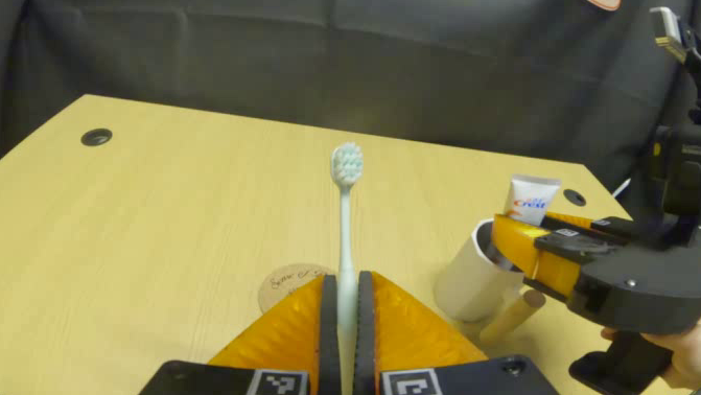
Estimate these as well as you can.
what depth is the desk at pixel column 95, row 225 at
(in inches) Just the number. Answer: 12.7
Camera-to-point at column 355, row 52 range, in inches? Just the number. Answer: 26.0
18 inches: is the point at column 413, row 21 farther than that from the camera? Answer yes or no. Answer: Yes.
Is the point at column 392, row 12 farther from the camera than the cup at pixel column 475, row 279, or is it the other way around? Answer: point at column 392, row 12
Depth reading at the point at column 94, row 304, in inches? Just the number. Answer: 9.8
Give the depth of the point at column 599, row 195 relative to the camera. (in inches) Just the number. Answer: 25.2
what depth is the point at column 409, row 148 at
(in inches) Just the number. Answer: 25.1
